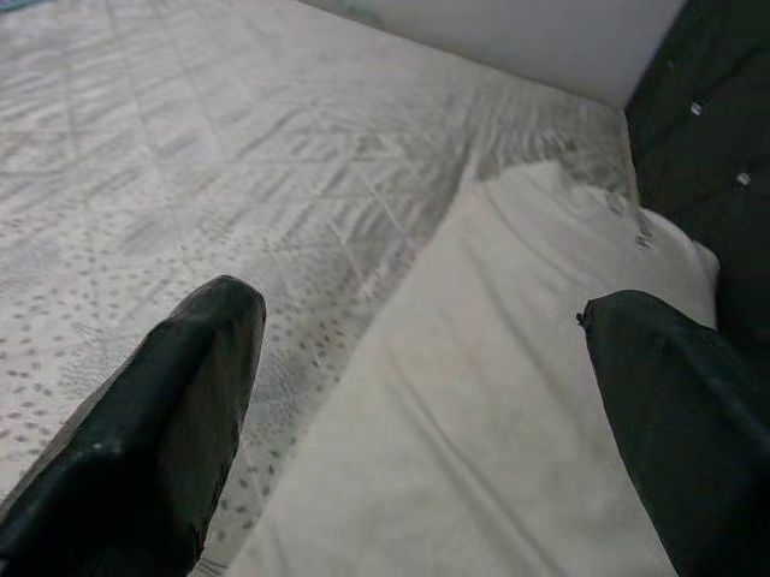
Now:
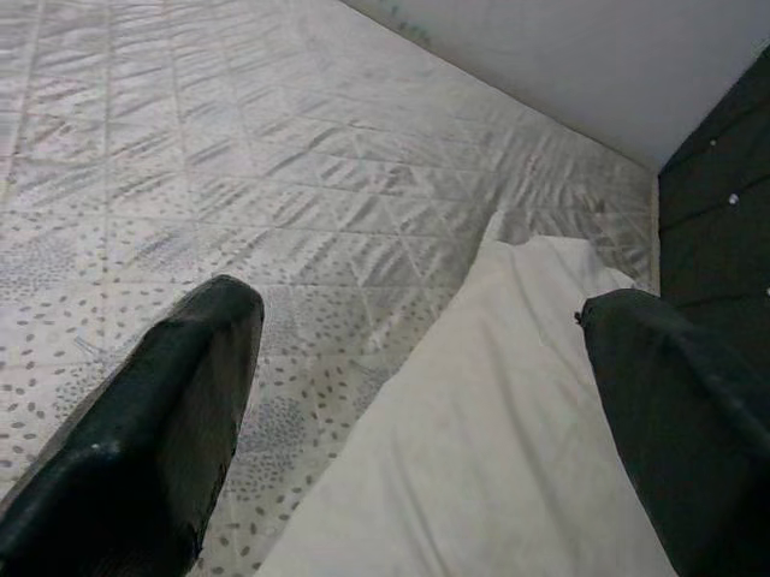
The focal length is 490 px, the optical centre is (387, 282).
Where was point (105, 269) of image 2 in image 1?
[92, 260]
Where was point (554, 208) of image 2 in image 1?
[525, 152]
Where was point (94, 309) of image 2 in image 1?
[86, 296]
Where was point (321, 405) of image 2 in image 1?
[321, 354]
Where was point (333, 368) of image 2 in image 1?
[328, 320]
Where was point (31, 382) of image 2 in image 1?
[35, 366]
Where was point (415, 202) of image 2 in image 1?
[387, 164]
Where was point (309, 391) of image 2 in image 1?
[307, 342]
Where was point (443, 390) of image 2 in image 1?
[431, 302]
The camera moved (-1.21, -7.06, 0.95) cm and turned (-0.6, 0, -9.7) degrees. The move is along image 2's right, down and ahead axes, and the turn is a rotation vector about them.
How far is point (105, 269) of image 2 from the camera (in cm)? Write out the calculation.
Same point in image 1: (92, 260)
Lens distortion: small
With the camera's turn undone = (92, 260) rotated by (0.6, 0, 9.7) degrees = (100, 205)
Parallax in y = 205 - 269 = -64 px
Pixels from centre = 205 - 282 = -77 px
Depth = (focal length * move down - pixels from centre * move ahead) / parallax = (490 * (-7.06) - (-77) * 0.95) / (-64) = (-3459.4 - (-73.15)) / (-64) = -3386.25 / (-64) = 52.9 cm
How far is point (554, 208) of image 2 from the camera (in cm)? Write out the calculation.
Same point in image 1: (525, 152)
Lens distortion: small
With the camera's turn undone = (525, 152) rotated by (0.6, 0, 9.7) degrees = (546, 172)
Parallax in y = 172 - 208 = -36 px
Pixels from centre = 172 - 282 = -110 px
Depth = (focal length * move down - pixels from centre * move ahead) / parallax = (490 * (-7.06) - (-110) * 0.95) / (-36) = (-3459.4 - (-104.5)) / (-36) = -3354.9 / (-36) = 93.2 cm
